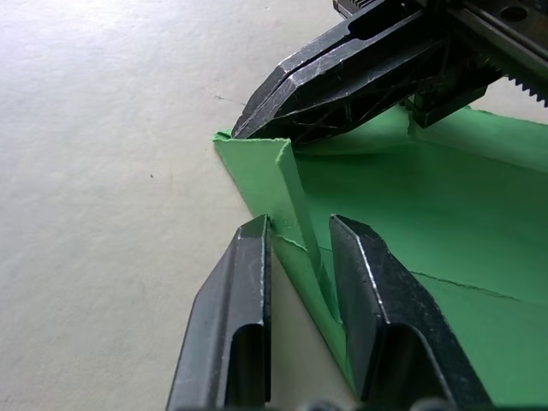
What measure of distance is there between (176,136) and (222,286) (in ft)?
0.25

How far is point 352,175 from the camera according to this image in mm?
127

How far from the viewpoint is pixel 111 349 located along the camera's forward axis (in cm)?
8.6

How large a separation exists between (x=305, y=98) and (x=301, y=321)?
67mm

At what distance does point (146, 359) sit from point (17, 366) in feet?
0.10

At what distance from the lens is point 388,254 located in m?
0.07

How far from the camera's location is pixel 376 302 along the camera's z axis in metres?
0.06

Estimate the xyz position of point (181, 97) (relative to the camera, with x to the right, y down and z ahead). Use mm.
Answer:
(-37, -44, 138)

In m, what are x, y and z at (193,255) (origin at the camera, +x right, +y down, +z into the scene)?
(-0.024, 0.016, 0.103)

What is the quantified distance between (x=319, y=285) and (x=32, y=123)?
0.374 feet

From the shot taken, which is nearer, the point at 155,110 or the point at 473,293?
the point at 473,293

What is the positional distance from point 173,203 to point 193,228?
0.038ft

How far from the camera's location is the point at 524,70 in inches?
3.46

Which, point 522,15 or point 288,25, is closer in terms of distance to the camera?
point 522,15

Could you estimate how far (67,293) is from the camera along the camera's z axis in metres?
0.09

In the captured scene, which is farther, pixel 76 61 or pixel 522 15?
pixel 76 61

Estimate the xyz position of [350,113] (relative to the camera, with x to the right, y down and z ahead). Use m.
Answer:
(0.026, -0.030, 0.111)

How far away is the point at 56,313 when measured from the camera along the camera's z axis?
0.291ft

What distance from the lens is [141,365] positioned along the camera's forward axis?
0.280 feet

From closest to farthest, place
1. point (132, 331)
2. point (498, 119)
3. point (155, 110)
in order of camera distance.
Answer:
point (132, 331) < point (155, 110) < point (498, 119)

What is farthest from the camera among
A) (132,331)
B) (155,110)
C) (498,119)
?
(498,119)

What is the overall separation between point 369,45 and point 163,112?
79mm

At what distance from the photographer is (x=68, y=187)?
0.358ft
